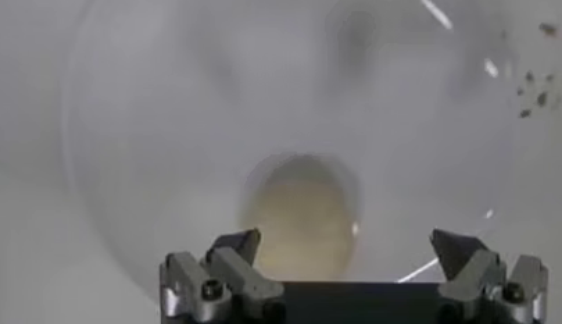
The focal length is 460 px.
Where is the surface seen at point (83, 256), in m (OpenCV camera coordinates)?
(-0.136, 0.065, 0.335)

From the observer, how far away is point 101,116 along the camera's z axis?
325 mm

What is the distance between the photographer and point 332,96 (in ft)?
1.077

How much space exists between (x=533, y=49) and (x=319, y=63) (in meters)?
0.169

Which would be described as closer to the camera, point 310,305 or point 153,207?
point 310,305

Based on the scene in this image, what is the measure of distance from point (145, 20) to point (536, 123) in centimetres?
30.1

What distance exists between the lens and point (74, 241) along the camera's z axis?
1.096ft

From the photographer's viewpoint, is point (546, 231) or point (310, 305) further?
point (546, 231)

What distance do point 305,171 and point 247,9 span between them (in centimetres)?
12.4

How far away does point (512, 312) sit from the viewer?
0.139 metres

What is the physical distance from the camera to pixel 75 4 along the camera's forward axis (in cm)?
32.3

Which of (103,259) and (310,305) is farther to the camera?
(103,259)

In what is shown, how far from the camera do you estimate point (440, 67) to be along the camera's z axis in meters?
0.326

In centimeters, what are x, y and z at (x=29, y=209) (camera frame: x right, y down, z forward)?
(-17.1, 3.2, 33.2)

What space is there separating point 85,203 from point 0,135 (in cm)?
7.4

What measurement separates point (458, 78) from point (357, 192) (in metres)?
0.114

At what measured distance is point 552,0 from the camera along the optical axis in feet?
1.077

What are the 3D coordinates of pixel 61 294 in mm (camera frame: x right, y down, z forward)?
(-151, 90, 337)

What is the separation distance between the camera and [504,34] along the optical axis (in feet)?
1.079

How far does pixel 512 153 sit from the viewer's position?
0.331 meters
